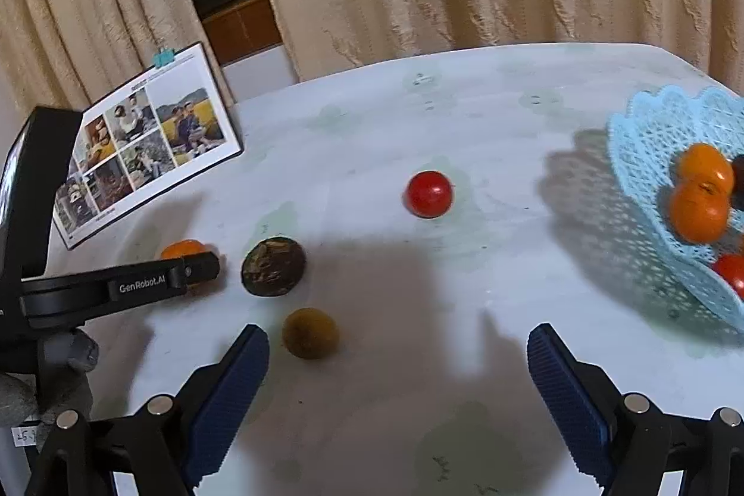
[request] If a cloth were dragged sideways across the view toward the right, which would be the final one it met, the red tomato seen at (430, 189) or the dark brown fruit seen at (274, 267)?
[reply] the red tomato
[request] If this image were rotated a full 360 degrees, on which side of the red tomato seen at (430, 189) would the dark brown fruit seen at (274, 267) be, right or left?
[reply] left
